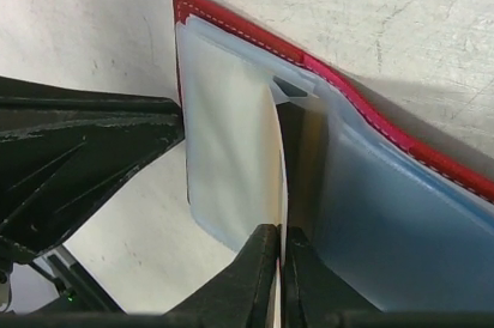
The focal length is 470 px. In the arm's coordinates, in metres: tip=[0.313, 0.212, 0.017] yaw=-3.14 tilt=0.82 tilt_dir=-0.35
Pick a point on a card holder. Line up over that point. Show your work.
Card holder: at (289, 147)
Where the gripper would land: (309, 216)
Offset right in the image ≈ -0.009 m
Offset up in the image ≈ 0.023 m
Image right, in the arm's axes = (cos(yaw), sin(yaw)) = (cos(-3.14), sin(-3.14)) = (-1.000, -0.002)
Image up, in the arm's axes = (-sin(yaw), cos(yaw)) = (0.002, -1.000)
Move = offset right × image right + offset up × image up = -0.009 × (-1.000, -0.002) + 0.023 × (0.002, -1.000) = (0.009, -0.023) m
Target = tip + move = (0.313, 0.212) + (0.009, -0.023) = (0.322, 0.189) m
Length of the move = √(0.009² + (-0.023)²) = 0.025 m
Lined up already (within 0.02 m)? 0.025 ≥ 0.02, so no
